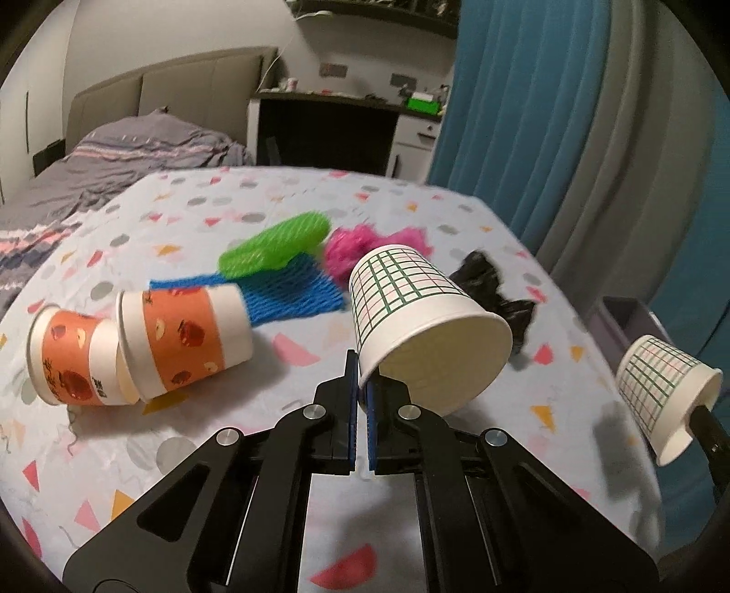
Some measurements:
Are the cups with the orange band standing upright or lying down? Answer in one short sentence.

They are lying on their sides.

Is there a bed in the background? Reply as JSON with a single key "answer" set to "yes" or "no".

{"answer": "yes"}

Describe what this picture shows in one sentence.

A black gripper reaches over a table with a confetti-patterned cover, where paper cups and some green, blue, pink and black items lie, with a bed, a desk and curtains behind.

depth from camera for the white checked paper cup at pixel [420, 319]
Answer in centimeters.

9.3 cm.

As seen in the photo, which lies farther from the camera: the desk at pixel [329, 127] or the spot at [127, 272]?

The desk at pixel [329, 127].

